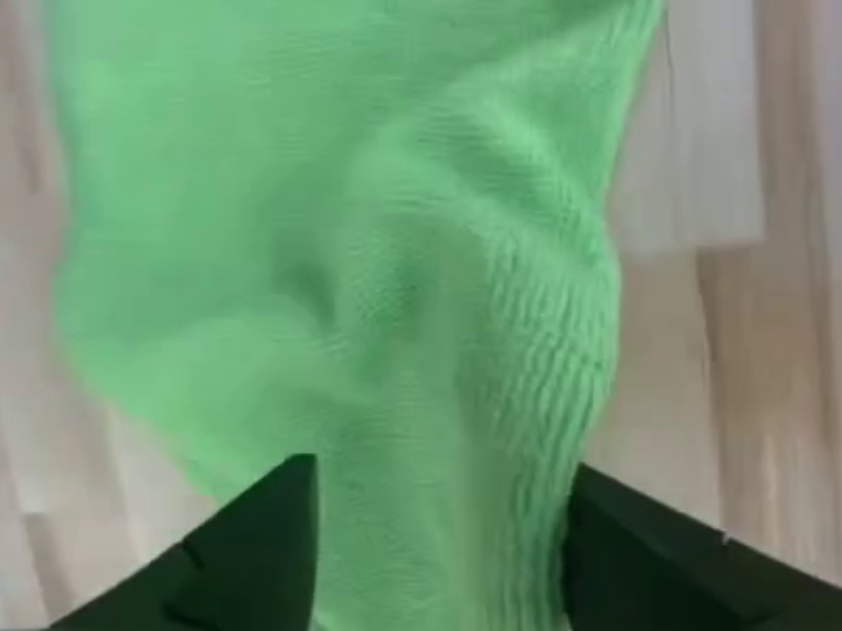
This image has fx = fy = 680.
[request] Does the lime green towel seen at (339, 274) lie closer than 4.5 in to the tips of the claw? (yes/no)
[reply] Yes
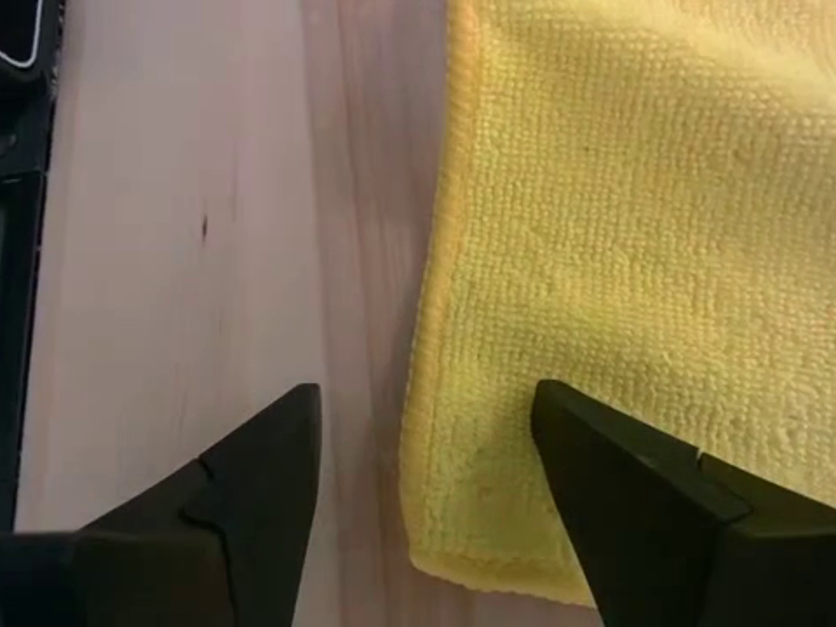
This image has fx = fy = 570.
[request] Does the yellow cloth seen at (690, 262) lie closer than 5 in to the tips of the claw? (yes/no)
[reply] Yes
